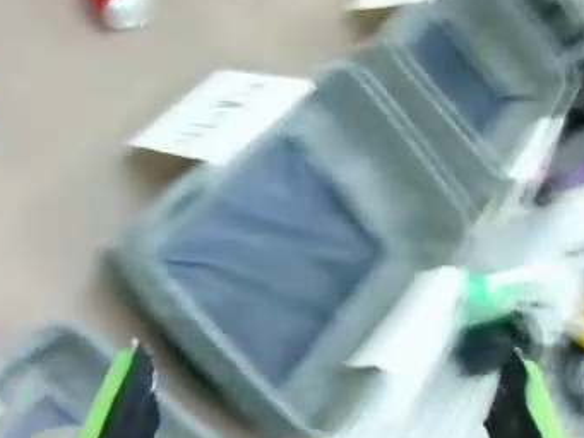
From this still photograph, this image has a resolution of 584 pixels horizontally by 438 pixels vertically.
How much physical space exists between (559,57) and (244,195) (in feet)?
1.67

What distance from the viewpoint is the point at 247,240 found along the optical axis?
0.56 meters

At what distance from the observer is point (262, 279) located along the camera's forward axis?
558mm

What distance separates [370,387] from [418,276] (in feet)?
0.55

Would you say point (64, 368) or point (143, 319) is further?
point (143, 319)

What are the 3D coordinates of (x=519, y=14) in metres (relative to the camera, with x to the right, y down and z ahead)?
(0.312, -0.279, 0.782)

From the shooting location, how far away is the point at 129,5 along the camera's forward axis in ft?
1.78

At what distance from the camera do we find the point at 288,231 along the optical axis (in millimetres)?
590

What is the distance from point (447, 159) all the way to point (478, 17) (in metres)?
0.29

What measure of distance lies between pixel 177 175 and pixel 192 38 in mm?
157

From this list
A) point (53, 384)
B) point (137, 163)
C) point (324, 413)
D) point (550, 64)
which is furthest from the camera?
point (550, 64)

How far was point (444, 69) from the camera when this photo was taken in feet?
2.63

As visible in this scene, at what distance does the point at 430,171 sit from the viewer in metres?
0.59

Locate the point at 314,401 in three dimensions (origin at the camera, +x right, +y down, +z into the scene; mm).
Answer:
(19, 154, 510)

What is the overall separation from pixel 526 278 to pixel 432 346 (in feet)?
1.20

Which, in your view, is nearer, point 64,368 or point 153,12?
point 64,368

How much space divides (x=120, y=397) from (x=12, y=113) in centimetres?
43.9

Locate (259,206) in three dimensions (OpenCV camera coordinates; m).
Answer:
(-0.030, -0.012, 0.582)

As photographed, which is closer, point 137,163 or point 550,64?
point 137,163

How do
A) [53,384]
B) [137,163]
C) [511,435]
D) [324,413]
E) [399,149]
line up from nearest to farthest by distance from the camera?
[511,435] < [53,384] < [324,413] < [137,163] < [399,149]

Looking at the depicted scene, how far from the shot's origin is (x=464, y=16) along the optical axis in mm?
820

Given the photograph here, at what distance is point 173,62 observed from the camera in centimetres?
59.0

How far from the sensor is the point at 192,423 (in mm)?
373
